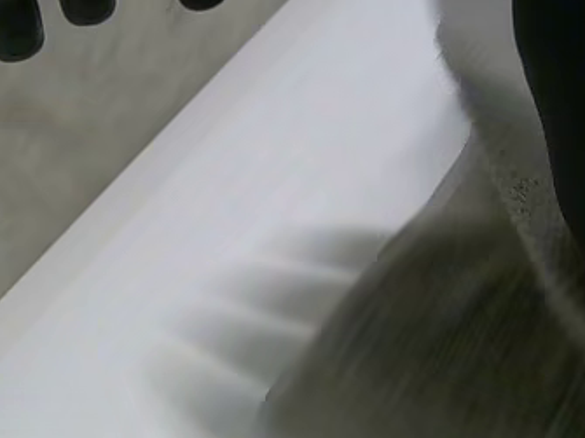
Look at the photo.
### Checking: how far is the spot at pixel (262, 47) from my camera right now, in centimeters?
Around 61.0 cm

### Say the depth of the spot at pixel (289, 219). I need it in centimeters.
Around 28.7 cm

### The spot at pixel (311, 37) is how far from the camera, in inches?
Around 19.9 in

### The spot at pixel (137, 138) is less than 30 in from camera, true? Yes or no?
Yes

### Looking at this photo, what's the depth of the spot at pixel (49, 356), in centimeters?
Around 35.8 cm

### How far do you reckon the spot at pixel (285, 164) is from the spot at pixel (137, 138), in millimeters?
Around 341 mm

